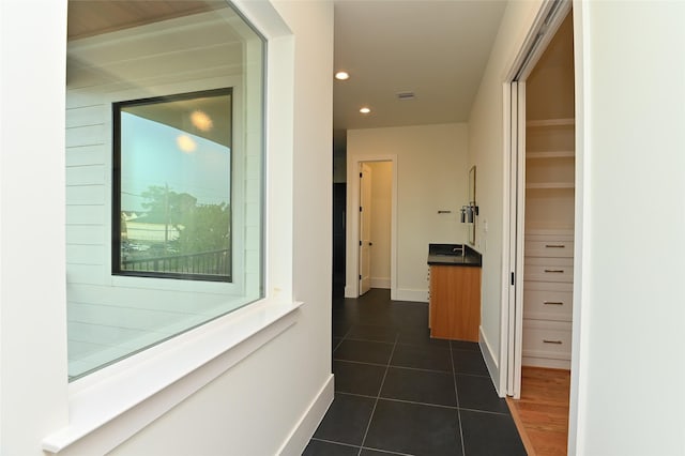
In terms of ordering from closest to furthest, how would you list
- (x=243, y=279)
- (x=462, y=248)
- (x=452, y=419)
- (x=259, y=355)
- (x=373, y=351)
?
1. (x=259, y=355)
2. (x=243, y=279)
3. (x=452, y=419)
4. (x=373, y=351)
5. (x=462, y=248)

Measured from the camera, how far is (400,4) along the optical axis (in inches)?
91.7

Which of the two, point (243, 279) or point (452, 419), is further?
point (452, 419)

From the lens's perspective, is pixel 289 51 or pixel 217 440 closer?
pixel 217 440

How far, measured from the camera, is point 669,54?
2.47ft

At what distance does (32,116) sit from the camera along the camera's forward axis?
0.65 metres

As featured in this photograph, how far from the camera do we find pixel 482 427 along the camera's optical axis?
2.08 meters

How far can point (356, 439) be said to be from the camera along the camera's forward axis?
1.95 meters

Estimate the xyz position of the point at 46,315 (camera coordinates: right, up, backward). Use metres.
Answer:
(-0.58, -0.17, -0.68)

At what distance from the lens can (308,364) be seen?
6.56ft

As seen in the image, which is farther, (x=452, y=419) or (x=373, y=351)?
(x=373, y=351)

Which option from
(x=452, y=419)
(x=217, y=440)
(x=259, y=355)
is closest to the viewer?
(x=217, y=440)

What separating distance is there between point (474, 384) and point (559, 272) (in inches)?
45.3

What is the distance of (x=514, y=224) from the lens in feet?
7.71

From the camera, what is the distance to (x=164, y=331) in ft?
4.16

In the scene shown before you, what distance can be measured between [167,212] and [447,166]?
14.4 feet

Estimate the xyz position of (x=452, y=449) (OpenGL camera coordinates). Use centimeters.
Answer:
(60, -121, -188)

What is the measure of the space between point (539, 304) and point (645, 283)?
7.49 feet

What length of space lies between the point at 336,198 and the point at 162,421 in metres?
6.68

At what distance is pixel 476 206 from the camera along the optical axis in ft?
12.9

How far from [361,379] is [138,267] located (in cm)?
186

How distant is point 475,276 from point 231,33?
3123 millimetres

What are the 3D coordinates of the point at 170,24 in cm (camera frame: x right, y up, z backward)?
(-96, 113, -191)
